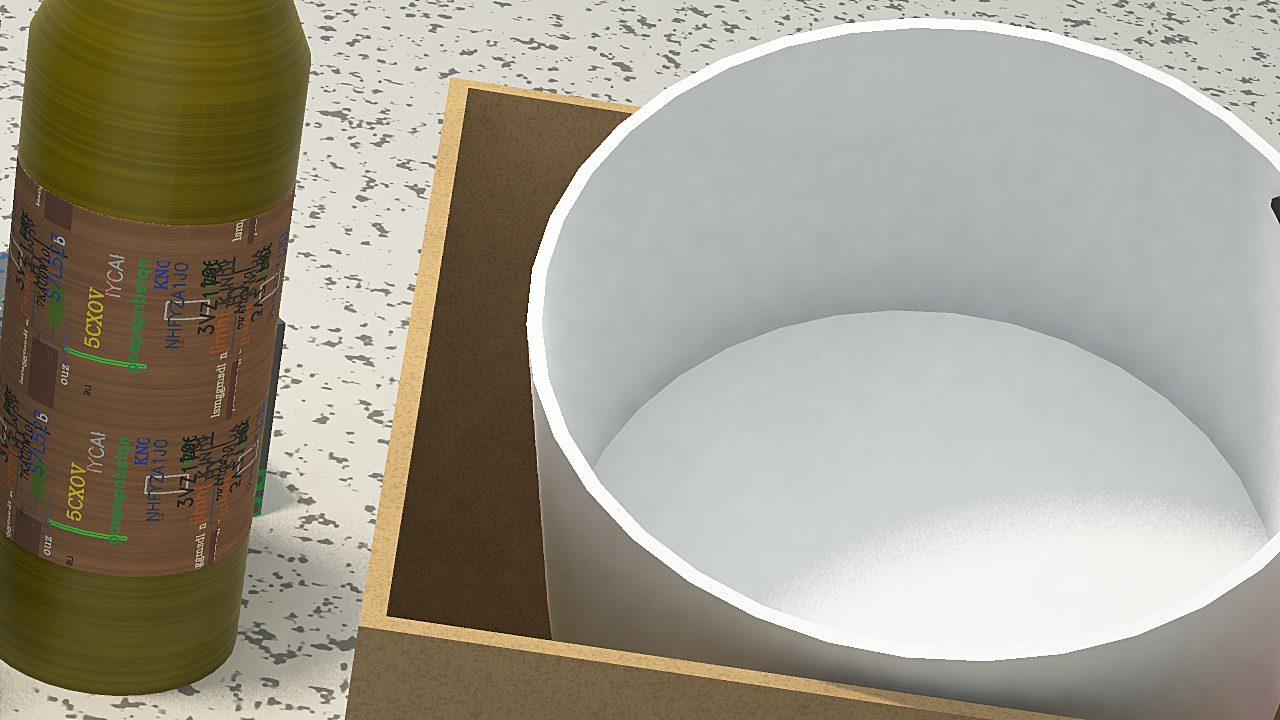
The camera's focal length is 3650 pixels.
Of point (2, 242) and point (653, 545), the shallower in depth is point (653, 545).
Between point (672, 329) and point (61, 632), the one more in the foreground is point (672, 329).
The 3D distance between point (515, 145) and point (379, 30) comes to 590 millimeters.
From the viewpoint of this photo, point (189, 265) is 975 millimeters away.
